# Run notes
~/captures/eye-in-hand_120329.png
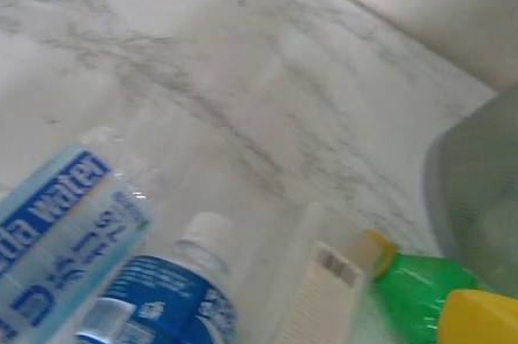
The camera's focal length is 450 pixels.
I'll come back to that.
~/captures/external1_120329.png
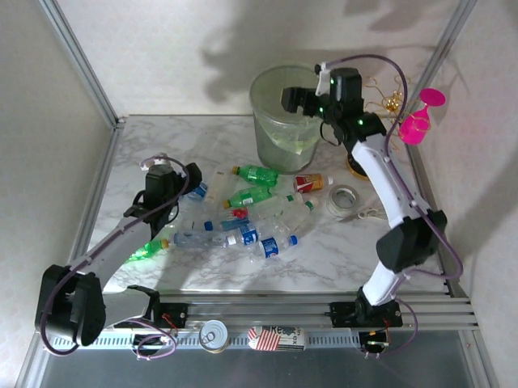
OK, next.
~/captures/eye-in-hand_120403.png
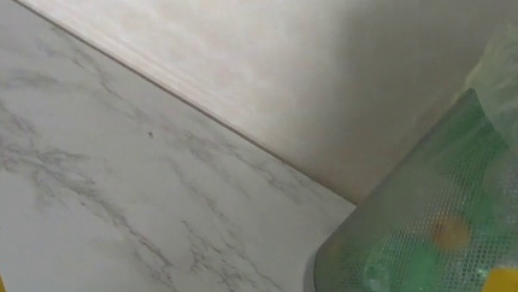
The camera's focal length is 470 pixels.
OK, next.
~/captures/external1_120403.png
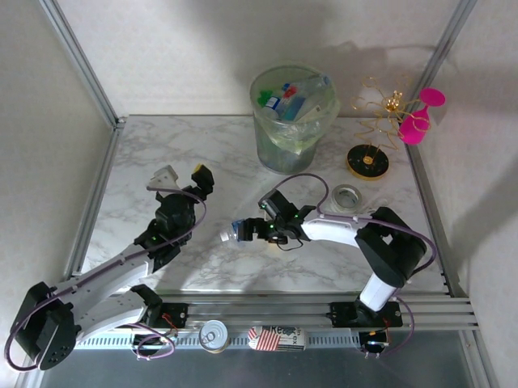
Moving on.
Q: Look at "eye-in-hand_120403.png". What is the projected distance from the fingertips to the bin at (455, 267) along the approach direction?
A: about 18.1 centimetres
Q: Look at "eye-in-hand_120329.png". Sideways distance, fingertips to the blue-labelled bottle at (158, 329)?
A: left by 2.3 centimetres
